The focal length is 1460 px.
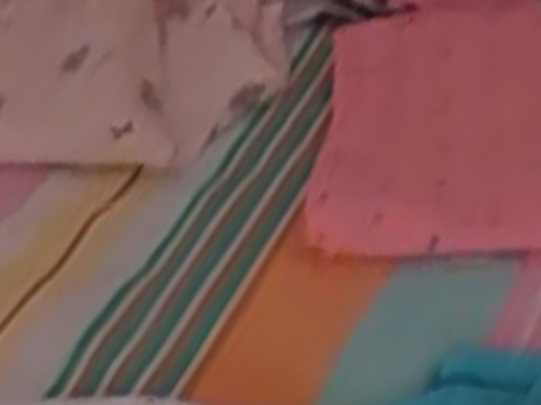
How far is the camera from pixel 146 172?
0.775m

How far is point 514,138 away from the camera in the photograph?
2.536ft

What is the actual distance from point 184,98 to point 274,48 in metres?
0.062

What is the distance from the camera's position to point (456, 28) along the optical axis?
0.897m

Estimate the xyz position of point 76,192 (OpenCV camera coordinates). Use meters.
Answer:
(-0.098, -0.005, 0.777)

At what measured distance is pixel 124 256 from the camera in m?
0.722

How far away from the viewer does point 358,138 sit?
0.809m

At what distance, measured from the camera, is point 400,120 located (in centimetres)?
81.7

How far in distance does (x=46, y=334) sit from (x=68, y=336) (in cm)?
1.3

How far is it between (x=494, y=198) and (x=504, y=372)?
15.4cm

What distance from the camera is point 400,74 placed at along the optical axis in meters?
0.858

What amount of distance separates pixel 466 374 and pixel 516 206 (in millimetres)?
140

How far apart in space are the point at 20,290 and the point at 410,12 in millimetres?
327

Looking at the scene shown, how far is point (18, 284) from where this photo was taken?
0.718 m

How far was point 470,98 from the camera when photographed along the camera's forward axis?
0.821 metres

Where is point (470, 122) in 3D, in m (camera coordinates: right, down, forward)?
(0.109, -0.044, 0.798)

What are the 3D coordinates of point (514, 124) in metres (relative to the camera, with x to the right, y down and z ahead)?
(0.130, -0.042, 0.780)
